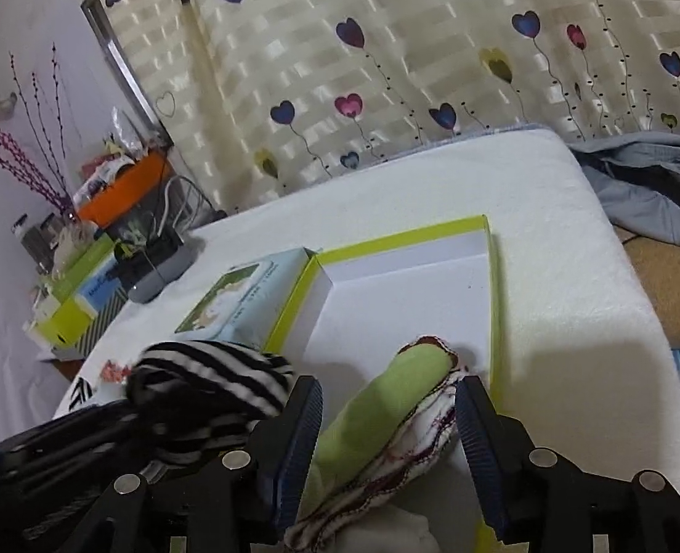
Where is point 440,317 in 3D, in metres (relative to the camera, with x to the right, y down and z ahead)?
(0.067, 0.028, 0.246)

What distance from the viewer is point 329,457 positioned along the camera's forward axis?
134 mm

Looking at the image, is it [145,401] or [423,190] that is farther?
[423,190]

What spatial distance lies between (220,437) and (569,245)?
250mm

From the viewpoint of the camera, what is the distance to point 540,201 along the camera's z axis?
0.948 feet

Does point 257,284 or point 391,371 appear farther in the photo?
point 257,284

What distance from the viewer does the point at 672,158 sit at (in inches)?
14.47

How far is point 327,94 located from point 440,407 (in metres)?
0.637

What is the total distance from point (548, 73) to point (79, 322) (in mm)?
1006

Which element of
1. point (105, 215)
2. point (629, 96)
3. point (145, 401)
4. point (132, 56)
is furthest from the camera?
point (105, 215)

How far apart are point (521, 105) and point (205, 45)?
1.976ft

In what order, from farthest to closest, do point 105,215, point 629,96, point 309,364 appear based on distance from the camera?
point 105,215, point 629,96, point 309,364

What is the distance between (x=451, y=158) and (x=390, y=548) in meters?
0.421

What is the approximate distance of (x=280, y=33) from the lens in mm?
586

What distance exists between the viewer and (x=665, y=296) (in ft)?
1.100

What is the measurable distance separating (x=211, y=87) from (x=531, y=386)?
0.732 m

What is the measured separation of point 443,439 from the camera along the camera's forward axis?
0.144 metres

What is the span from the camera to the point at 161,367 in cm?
14.7

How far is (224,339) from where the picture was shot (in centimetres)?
23.6

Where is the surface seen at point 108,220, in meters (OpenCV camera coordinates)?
(-0.598, -0.146, 0.834)

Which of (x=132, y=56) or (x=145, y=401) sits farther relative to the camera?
(x=132, y=56)

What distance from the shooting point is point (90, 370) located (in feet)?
1.689

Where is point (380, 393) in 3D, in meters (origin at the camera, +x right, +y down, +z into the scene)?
(0.016, 0.049, 0.155)
